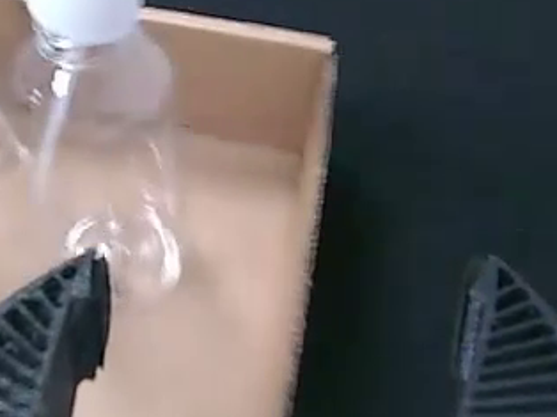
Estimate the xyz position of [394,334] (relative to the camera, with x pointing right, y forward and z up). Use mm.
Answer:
(33, 246, -36)

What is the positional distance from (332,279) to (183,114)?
0.07m

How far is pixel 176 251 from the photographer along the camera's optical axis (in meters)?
0.25

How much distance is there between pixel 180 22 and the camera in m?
0.24

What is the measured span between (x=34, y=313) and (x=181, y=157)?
16.3 cm

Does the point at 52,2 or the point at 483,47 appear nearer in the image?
the point at 52,2

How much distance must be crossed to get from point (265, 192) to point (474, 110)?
8.0cm

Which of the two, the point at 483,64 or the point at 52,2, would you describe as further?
the point at 483,64

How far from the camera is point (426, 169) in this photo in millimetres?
275

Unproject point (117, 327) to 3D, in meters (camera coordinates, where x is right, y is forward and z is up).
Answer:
(-0.048, 0.239, -0.035)

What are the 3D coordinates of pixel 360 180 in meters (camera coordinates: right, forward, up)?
(0.027, 0.271, 0.009)

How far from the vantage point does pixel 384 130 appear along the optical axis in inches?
11.07

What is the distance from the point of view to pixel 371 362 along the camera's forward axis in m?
0.24

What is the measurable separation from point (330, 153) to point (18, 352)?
0.18 meters

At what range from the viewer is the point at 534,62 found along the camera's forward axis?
30.0 cm

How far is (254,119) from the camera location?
26.6 centimetres

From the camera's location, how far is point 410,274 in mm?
256

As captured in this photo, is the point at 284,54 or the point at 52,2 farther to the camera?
the point at 284,54

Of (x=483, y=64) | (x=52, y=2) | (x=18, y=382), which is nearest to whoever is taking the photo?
(x=18, y=382)

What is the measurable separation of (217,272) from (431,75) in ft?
0.36

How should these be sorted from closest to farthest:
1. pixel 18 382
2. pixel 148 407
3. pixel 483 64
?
pixel 18 382 < pixel 148 407 < pixel 483 64

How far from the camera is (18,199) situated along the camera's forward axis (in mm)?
255
